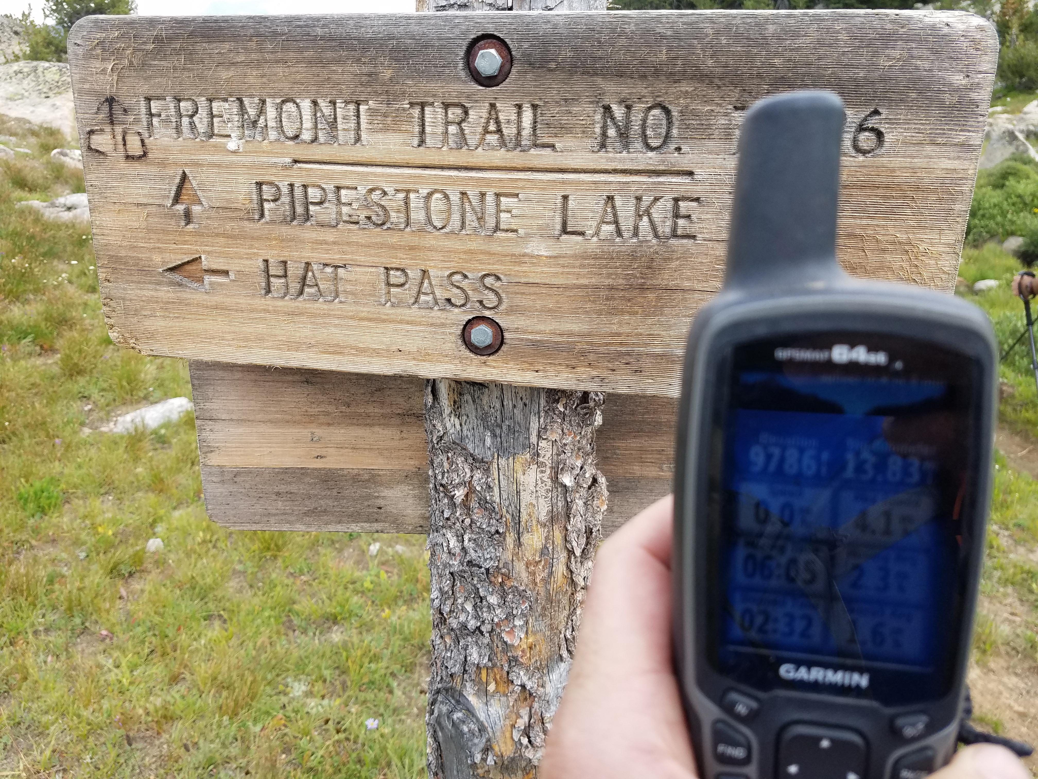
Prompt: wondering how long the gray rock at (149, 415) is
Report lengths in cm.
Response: 17.8 centimetres

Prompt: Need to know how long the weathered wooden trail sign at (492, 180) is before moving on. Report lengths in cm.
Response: 61.5 centimetres

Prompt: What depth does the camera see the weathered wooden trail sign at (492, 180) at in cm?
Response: 59.6 centimetres

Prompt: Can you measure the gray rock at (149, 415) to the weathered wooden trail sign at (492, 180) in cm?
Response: 126.7 centimetres

